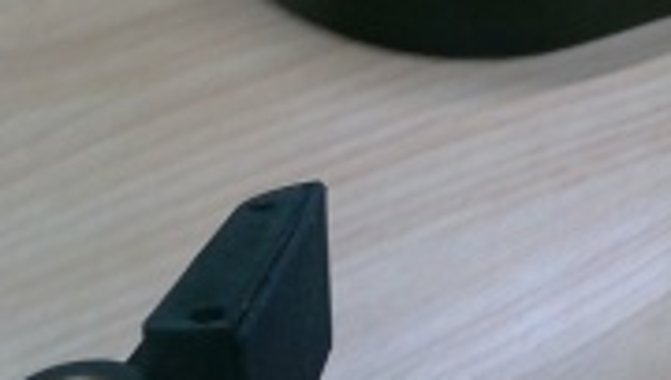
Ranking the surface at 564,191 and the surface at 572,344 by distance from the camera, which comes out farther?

the surface at 564,191

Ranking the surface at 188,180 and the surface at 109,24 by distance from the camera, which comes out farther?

the surface at 109,24

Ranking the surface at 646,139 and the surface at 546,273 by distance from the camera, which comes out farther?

the surface at 646,139

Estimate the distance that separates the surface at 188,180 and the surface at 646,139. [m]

around 0.120 metres

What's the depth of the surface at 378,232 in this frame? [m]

around 0.189 metres

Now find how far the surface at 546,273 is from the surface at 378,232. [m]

around 0.040 metres

